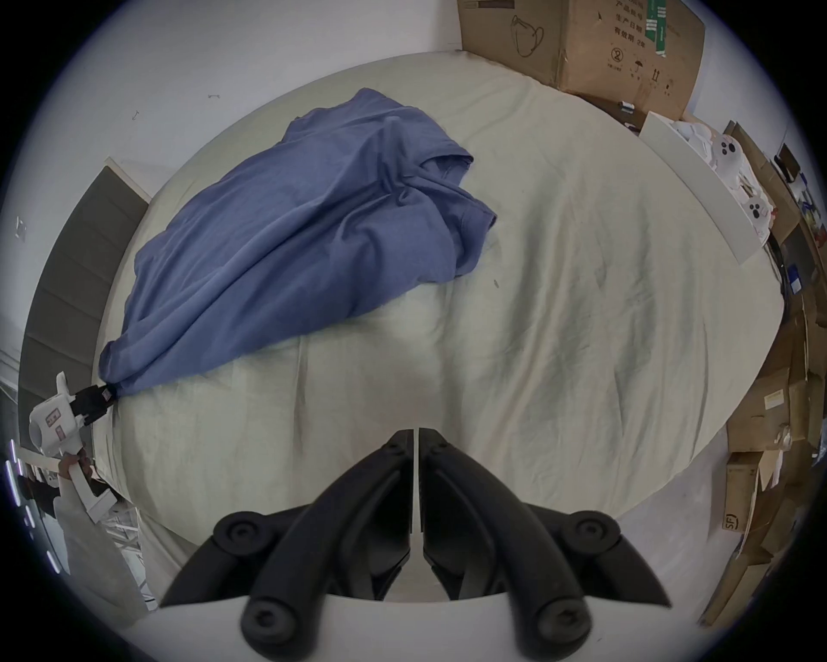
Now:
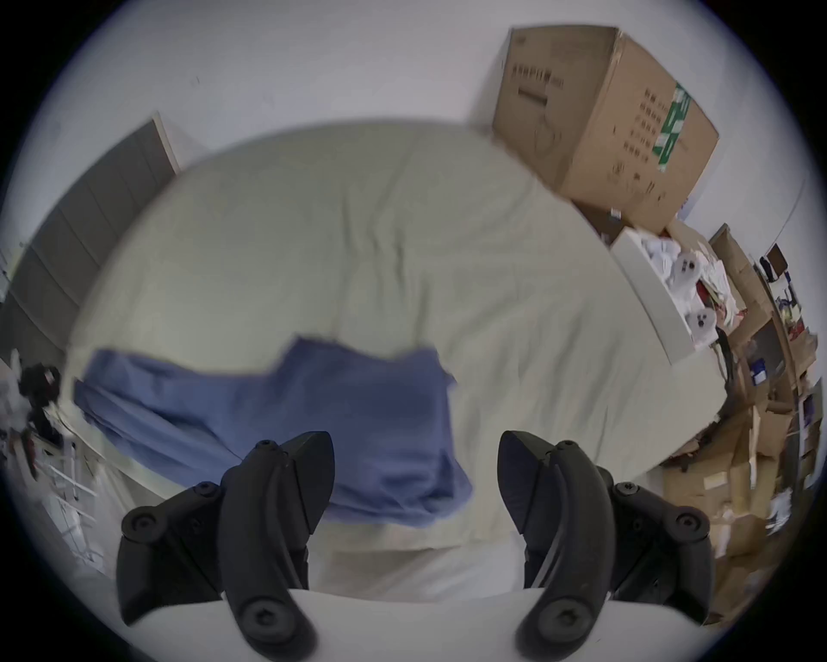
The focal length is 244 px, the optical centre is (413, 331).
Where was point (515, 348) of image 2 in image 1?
[583, 250]
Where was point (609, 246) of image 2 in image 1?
[636, 132]
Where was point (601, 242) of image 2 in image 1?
[627, 129]
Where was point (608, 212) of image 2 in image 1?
[619, 104]
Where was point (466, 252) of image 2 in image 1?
[478, 147]
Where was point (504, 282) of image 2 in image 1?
[539, 172]
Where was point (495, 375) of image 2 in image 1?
[570, 291]
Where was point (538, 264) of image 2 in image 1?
[571, 150]
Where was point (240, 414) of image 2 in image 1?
moved
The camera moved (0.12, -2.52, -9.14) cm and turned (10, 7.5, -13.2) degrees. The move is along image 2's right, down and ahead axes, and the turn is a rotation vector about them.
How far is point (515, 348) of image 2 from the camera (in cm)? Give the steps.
In image 1: (583, 250)
Lens distortion: too large to triangulate
Depth ≈ 27.1 cm
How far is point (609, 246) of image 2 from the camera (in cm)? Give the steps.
In image 1: (636, 132)
Lens distortion: too large to triangulate
Depth ≈ 40.9 cm
